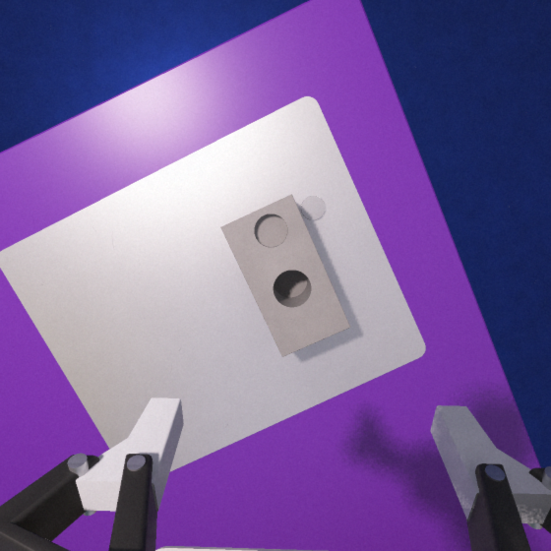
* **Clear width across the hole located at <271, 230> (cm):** 3 centimetres
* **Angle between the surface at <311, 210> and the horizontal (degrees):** 0 degrees
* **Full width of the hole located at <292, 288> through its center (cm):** 3 centimetres
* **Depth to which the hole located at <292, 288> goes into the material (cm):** 4 centimetres
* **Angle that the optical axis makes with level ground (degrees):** 81 degrees
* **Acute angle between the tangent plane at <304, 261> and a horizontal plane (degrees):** 0 degrees
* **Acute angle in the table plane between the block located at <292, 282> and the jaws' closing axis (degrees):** 64 degrees
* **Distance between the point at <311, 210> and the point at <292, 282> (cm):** 7 centimetres
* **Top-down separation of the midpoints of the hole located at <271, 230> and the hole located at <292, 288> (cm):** 5 centimetres
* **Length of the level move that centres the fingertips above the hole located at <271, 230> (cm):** 5 centimetres
